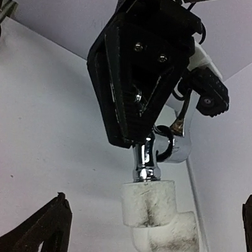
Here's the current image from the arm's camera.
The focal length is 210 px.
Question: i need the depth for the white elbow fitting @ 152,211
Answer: approx. 11.9 cm

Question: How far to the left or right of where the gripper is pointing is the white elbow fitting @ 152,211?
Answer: 0.5 cm left

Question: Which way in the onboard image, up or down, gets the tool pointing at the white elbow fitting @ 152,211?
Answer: down

